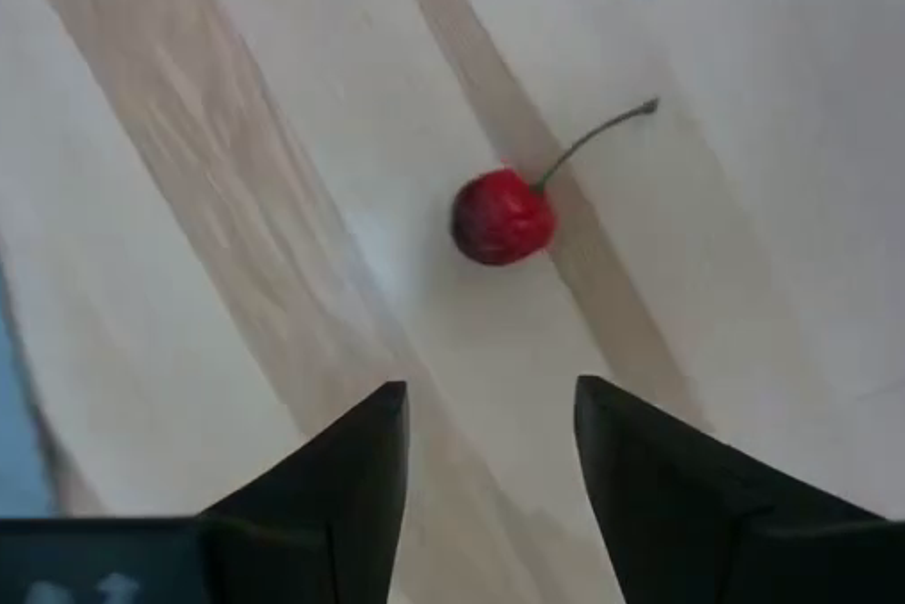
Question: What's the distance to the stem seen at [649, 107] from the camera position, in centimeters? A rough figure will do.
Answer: It's about 13 cm away.

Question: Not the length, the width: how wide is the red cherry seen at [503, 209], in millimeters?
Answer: The red cherry seen at [503, 209]: about 23 mm.

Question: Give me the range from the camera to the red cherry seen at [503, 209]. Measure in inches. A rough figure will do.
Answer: The depth is 5 in.

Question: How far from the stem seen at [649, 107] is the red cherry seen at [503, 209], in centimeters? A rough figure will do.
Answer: Estimated: 4 cm.

